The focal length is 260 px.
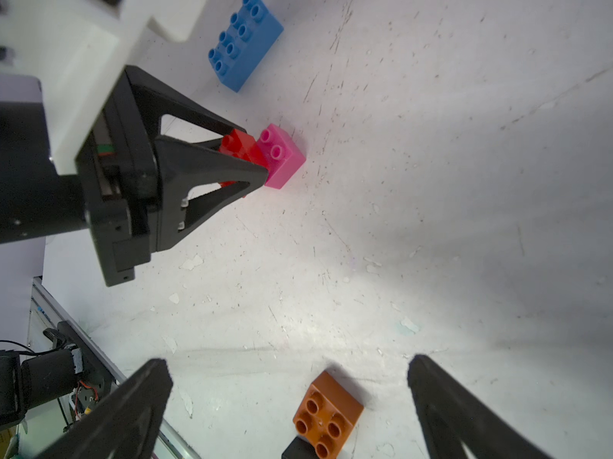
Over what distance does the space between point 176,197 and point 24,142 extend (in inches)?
2.57

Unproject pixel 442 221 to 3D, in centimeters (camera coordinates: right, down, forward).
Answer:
(7.6, -0.4, 15.3)

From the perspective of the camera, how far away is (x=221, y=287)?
239 mm

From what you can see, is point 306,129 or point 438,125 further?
point 306,129

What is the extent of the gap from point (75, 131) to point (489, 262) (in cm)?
19.8

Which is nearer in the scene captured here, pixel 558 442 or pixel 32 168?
pixel 32 168

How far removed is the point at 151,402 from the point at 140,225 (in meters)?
0.082

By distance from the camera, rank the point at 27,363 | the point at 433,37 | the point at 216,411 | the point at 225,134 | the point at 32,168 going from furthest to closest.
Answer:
1. the point at 27,363
2. the point at 216,411
3. the point at 225,134
4. the point at 433,37
5. the point at 32,168

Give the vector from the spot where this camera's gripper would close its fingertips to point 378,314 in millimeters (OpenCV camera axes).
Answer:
(52, 1, 73)

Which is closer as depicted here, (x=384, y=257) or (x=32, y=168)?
(x=32, y=168)

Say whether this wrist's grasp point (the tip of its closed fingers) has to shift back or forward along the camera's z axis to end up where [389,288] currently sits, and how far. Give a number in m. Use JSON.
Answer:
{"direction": "forward", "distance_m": 0.070}

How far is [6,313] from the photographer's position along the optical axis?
52.2cm

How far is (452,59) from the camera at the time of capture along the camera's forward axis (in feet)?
0.501

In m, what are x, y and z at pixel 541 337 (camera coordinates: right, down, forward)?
(0.109, 0.047, 0.132)

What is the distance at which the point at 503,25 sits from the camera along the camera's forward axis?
0.467 ft

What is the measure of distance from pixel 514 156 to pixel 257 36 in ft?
0.642

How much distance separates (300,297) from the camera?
0.644 feet

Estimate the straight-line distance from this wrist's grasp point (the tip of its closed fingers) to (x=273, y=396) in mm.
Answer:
135

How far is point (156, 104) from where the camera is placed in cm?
15.3

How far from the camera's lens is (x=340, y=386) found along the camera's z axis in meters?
0.179

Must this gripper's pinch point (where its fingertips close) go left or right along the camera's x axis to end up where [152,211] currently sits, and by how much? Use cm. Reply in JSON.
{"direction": "left", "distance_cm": 7.6}

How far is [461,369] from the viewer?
147 millimetres

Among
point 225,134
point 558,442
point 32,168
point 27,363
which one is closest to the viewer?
point 32,168

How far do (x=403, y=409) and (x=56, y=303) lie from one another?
626 millimetres

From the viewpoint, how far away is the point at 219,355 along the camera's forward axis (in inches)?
9.31

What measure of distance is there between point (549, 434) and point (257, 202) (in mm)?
209

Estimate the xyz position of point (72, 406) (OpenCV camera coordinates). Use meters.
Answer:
(-0.392, 0.278, 0.404)
